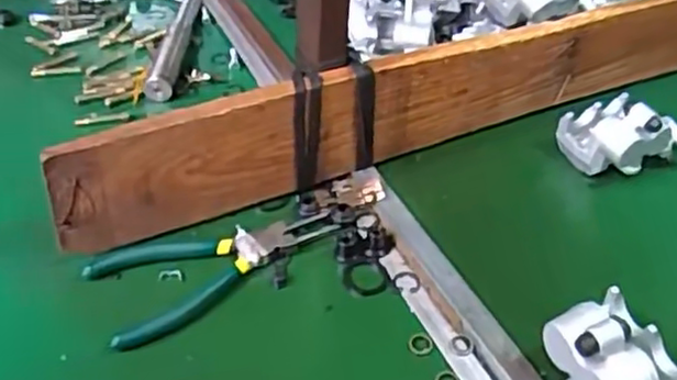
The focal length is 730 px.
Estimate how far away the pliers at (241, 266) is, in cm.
50.0
